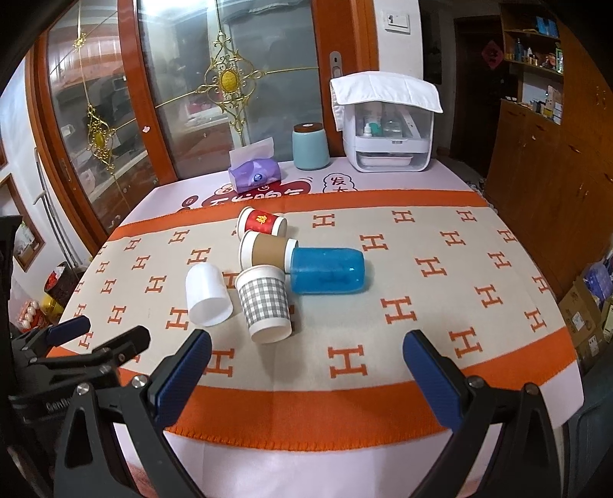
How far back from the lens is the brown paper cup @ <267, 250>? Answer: 35.0 cm
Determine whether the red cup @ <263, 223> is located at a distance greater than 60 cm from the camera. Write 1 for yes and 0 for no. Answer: 0
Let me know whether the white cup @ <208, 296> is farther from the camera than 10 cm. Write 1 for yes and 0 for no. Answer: 1
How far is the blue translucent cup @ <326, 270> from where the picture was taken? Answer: 31.7 cm
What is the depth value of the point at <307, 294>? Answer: 35.0 cm
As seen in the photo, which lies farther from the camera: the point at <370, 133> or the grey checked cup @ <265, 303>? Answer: the point at <370, 133>
